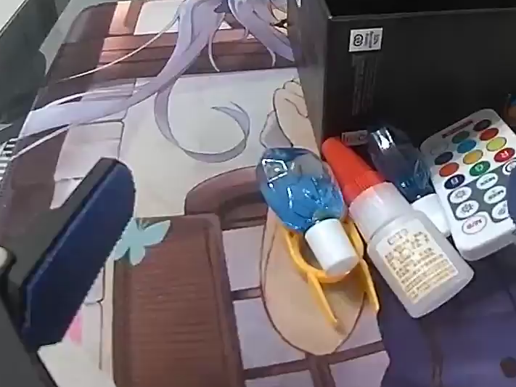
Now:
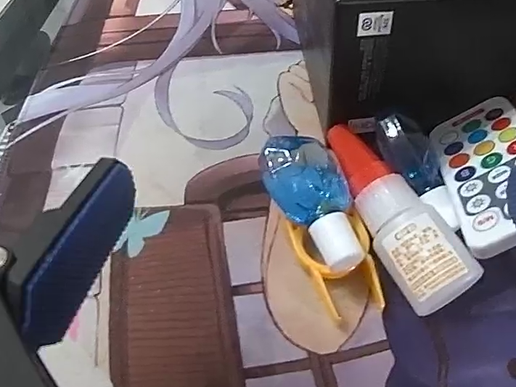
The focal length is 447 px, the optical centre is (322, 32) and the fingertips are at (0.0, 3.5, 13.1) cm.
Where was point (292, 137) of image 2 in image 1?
[288, 149]
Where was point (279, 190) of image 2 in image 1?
[276, 199]
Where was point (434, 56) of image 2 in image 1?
[423, 70]
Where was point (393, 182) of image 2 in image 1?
[386, 190]
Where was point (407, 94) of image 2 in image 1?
[398, 107]
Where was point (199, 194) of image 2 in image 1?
[199, 204]
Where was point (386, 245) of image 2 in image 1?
[379, 249]
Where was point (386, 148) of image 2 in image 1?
[378, 159]
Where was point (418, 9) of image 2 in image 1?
[407, 26]
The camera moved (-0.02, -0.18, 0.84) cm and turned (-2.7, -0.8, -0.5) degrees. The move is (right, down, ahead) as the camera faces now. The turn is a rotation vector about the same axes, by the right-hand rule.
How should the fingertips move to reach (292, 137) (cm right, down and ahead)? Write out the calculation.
Match in image 1: (288, 149)
Lens distortion: too large to triangulate
Depth ≈ 16.9 cm
Right of the camera = (x − centre x) × depth ÷ focal length = (292 − 322) × 16.9 ÷ 447 = -1.1 cm
Down from the camera = (y − centre y) × depth ÷ focal length = (137 − 32) × 16.9 ÷ 447 = 4.0 cm
Offset = (right, down, depth) − fingertips = (-1.1, 4.0, 16.9) − (0.0, 3.5, 13.1) = (-1.1, 0.5, 3.8) cm
Between the fingers? no
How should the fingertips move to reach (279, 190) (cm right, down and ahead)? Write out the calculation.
Match in image 1: (276, 199)
Lens distortion: too large to triangulate
Depth ≈ 14.8 cm
Right of the camera ≈ -1.5 cm
Down from the camera ≈ 5.5 cm
Offset = (right, down, depth) − fingertips = (-1.5, 5.5, 14.8) − (0.0, 3.5, 13.1) = (-1.5, 2.0, 1.7) cm
Between the fingers? no
